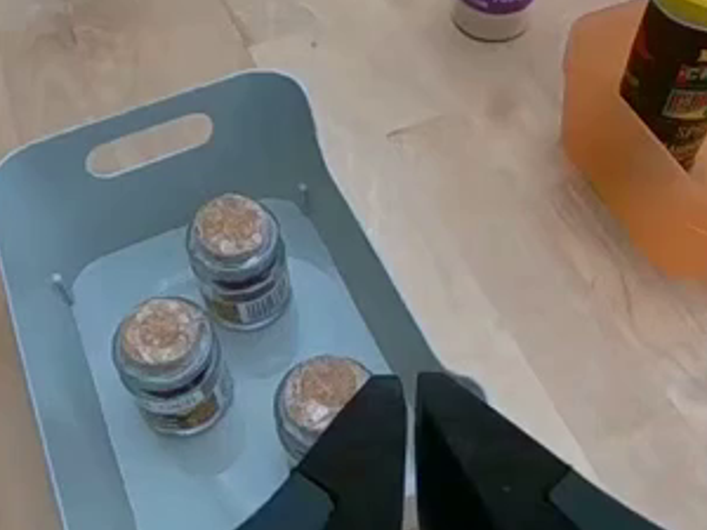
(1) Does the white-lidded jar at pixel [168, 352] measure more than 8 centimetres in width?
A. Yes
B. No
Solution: B. No
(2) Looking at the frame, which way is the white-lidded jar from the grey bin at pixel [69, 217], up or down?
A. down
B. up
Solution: A. down
